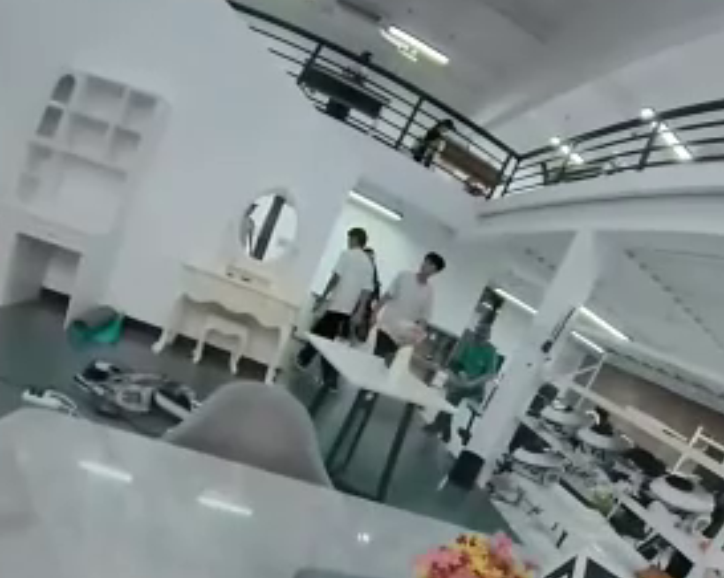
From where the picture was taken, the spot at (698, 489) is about 156 cm away.
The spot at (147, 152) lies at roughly 332 cm from the camera.
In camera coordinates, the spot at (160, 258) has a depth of 345 cm.
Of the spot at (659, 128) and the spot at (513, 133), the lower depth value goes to the spot at (659, 128).
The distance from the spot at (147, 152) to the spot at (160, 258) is 88 cm.
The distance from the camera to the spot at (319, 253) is 372 cm.
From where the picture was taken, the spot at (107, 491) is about 48 cm away.
